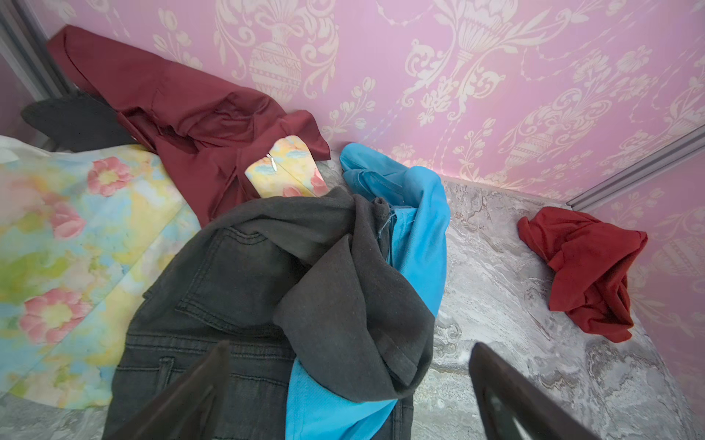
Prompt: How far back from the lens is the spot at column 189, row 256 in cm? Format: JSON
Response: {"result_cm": 24.7}

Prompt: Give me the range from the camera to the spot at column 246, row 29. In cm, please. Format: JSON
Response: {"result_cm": 35.1}

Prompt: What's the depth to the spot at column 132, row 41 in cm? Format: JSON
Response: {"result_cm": 35.6}

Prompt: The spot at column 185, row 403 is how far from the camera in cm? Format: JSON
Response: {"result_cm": 7.1}

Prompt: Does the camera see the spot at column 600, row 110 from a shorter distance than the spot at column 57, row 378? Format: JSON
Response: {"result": false}

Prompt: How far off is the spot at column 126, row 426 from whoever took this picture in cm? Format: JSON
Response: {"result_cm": 6.0}

